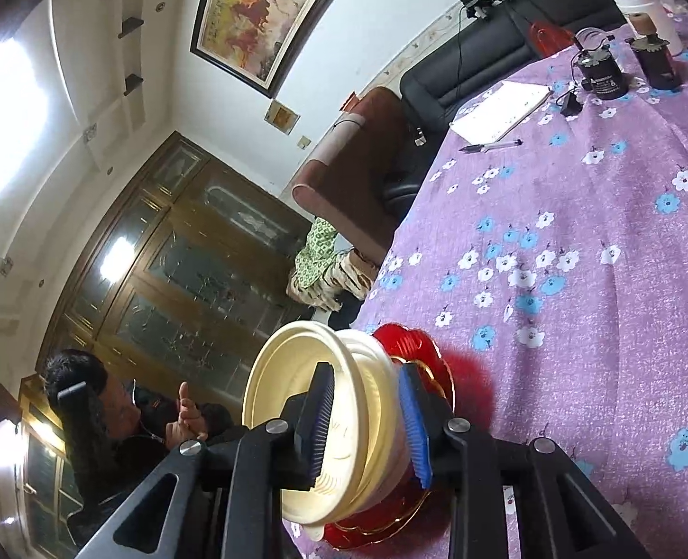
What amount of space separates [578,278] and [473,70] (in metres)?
1.382

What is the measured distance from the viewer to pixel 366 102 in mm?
1507

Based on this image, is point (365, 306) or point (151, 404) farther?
point (151, 404)

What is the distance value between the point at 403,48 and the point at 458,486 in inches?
75.66

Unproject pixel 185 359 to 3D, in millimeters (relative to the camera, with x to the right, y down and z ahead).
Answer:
(-1663, 804, 2631)

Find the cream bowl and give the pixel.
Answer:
(279, 396)

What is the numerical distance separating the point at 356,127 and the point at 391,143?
22.8 centimetres

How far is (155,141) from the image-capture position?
2.670 metres

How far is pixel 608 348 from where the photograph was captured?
121 mm

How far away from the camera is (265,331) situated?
10.155 ft

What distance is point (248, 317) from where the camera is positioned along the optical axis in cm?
303.0

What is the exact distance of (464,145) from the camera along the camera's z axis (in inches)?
17.55

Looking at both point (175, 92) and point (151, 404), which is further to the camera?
point (175, 92)

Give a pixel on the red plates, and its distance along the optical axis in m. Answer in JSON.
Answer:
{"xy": [421, 348], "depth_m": 0.210}

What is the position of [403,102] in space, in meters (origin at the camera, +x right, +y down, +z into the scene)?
(0.328, -1.040, 1.457)

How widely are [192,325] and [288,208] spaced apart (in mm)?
1744

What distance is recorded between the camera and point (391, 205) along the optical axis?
1.407 m

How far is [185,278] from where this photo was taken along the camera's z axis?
2754 millimetres

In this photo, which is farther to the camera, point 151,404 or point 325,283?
point 325,283
